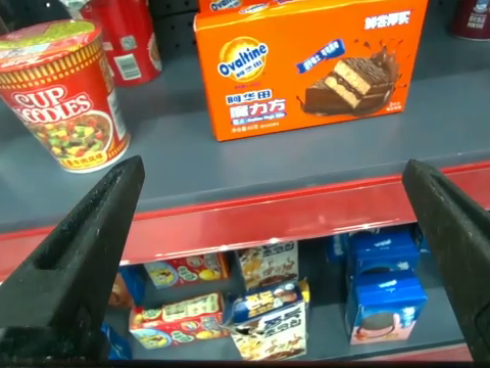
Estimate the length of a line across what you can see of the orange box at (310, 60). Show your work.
Physical size ≈ 17.4 cm
Opposite edges: (204, 78), (417, 43)
Size in the image = sqrt((417 - 204)^2 + (78 - 43)^2) = 216 px
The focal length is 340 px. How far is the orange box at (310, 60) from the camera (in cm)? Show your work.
Depth = focal length * physical size / size in the image = 340 * 17.4 / 216 = 27.4 cm
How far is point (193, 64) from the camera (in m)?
0.446
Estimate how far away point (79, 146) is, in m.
0.280
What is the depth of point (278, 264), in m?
0.598
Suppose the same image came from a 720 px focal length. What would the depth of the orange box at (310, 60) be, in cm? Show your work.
Depth = focal length * physical size / size in the image = 720 * 17.4 / 216 = 58.0 cm
